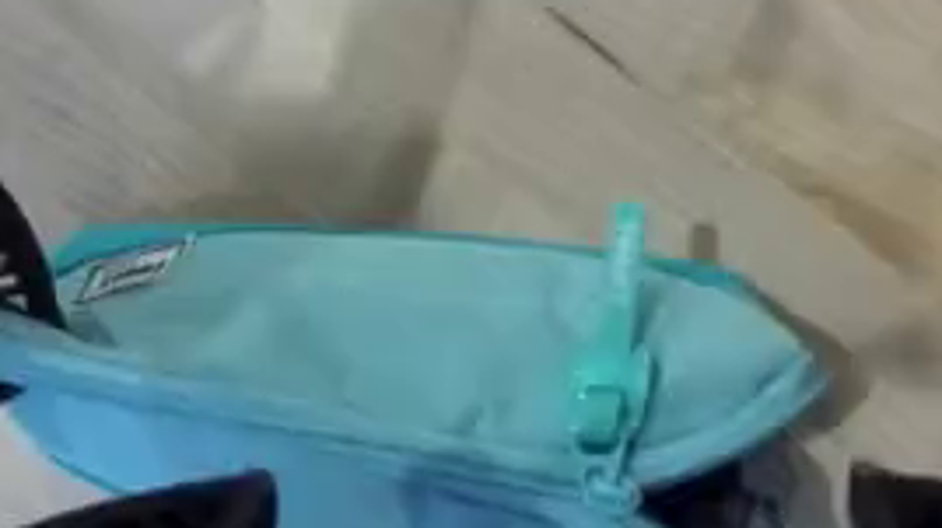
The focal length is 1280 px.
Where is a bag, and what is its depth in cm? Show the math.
Pixel: (513, 407)
Edge pixels: (15, 400), (814, 400)
Apparent size = 814 - 15 = 799 px
True size ≈ 19.3 cm
Depth = focal length * true size / apparent size = 1280 * 19.3 / 799 = 30.9 cm
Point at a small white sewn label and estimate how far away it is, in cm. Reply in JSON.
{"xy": [131, 270], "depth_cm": 34.4}
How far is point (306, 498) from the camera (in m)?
0.299
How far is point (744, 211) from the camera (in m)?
0.347
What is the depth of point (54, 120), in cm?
40.0
